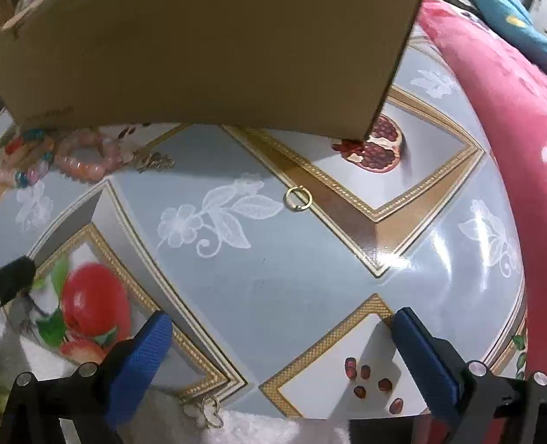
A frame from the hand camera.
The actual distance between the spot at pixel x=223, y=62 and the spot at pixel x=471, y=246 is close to 16.1 cm.
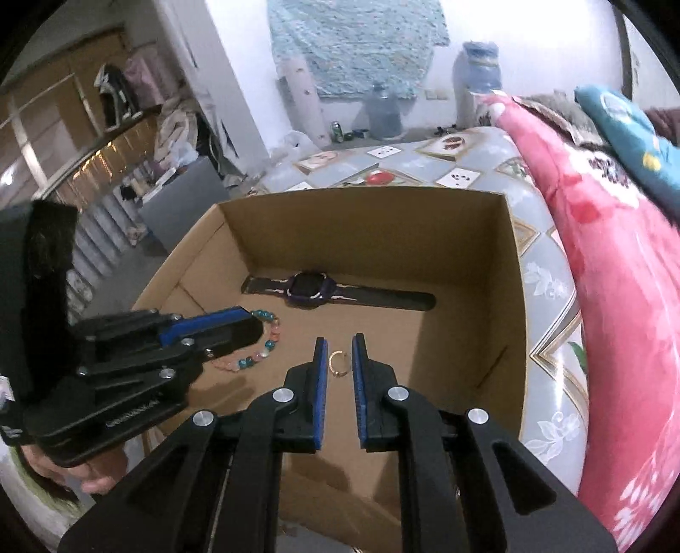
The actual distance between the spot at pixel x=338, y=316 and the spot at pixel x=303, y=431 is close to 19.9 cm.
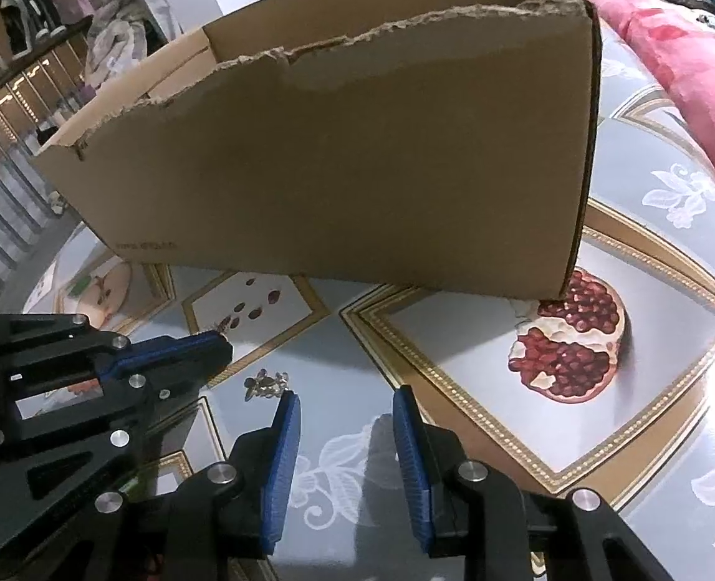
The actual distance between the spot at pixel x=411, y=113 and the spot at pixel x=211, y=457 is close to 14.7 cm.
